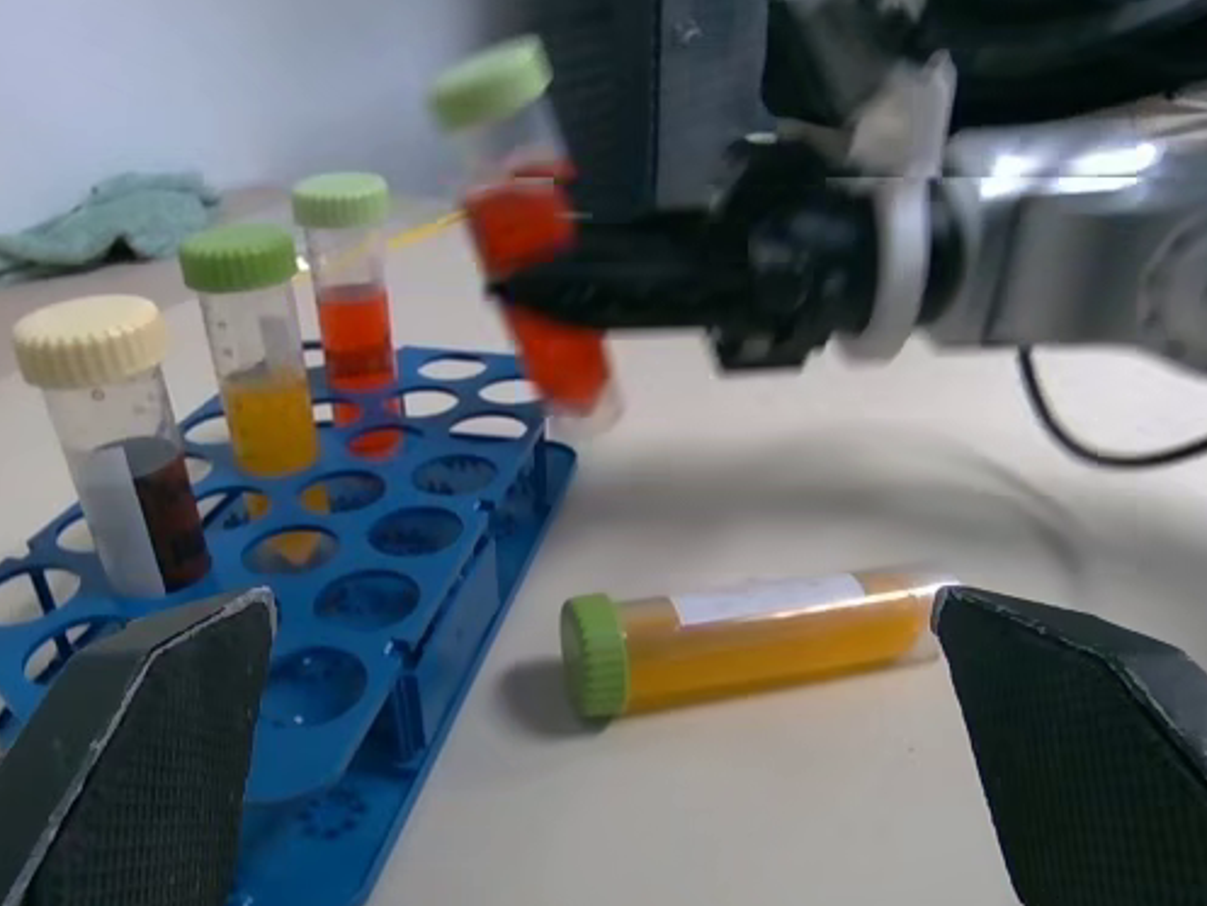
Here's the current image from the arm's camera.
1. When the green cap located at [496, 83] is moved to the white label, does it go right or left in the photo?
right
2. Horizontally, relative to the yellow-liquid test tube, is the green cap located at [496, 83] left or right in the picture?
left
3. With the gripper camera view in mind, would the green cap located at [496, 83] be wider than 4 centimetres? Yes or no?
no
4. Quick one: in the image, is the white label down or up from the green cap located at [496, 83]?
down
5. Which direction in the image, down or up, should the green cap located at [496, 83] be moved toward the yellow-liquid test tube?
down
